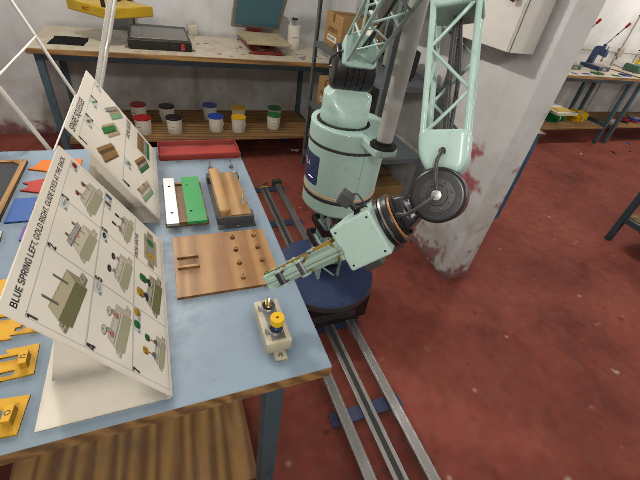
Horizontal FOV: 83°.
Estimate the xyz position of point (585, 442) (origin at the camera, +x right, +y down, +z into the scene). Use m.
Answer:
(1.121, 0.855, 1.537)

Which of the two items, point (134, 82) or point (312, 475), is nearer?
point (312, 475)

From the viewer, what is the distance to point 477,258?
8.072ft

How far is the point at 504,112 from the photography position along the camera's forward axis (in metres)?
1.709

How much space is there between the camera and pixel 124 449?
43.92 inches

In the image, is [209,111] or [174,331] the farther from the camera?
[209,111]

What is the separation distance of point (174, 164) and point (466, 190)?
1.004 metres

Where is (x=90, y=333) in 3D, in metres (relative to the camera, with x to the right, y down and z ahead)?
(-0.320, 0.131, 0.508)

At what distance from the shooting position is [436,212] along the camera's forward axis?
21.56 inches

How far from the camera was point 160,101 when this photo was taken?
3216mm

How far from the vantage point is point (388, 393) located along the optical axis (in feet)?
5.095

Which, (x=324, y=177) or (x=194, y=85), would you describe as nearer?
(x=324, y=177)

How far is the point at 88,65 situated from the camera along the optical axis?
9.433 feet

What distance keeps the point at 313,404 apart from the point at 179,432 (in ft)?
1.800

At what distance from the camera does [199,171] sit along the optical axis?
1210 mm

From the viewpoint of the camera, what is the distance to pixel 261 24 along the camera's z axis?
117.46 inches

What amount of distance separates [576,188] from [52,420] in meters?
4.279

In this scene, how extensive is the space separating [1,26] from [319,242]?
285.7 centimetres

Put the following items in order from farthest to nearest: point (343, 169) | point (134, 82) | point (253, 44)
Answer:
point (134, 82) → point (253, 44) → point (343, 169)

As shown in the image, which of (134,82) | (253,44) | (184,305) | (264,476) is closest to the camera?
(184,305)

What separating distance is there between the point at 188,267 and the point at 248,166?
7.701 ft

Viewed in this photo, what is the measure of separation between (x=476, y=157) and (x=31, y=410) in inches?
77.33

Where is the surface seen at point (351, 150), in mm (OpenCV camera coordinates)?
(108, -308, 1252)
